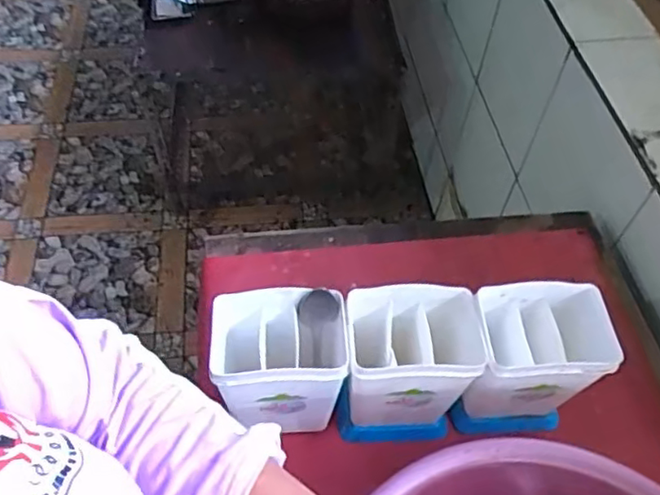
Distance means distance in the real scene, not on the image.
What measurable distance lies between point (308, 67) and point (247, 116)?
641mm

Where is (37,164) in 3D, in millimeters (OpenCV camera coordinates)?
(-908, -260, 1855)

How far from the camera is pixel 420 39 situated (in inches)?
68.80

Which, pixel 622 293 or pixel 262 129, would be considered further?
pixel 262 129

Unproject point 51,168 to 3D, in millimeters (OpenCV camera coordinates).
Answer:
(-854, -241, 1832)

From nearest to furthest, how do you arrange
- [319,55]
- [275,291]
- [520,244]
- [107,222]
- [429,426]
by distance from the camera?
[275,291]
[429,426]
[520,244]
[319,55]
[107,222]

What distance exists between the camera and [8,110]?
2002mm

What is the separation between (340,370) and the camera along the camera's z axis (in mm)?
532

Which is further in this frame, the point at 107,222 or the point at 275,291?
the point at 107,222

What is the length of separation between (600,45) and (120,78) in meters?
1.65

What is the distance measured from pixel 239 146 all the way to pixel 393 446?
139.7 centimetres

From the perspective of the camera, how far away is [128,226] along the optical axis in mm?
1695

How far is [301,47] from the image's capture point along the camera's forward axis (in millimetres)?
1416

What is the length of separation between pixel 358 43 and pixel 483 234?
0.71 m

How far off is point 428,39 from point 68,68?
1304mm

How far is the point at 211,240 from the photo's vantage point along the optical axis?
808 millimetres

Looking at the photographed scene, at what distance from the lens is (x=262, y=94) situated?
76.40 inches

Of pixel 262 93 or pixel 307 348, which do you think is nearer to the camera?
pixel 307 348

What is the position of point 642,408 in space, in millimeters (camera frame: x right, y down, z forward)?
(384, 198, 733)

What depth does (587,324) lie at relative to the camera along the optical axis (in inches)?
22.66

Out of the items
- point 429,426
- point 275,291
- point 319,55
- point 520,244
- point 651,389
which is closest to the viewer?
point 275,291

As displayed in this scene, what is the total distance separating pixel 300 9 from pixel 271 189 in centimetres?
56.9

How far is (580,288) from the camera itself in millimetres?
587
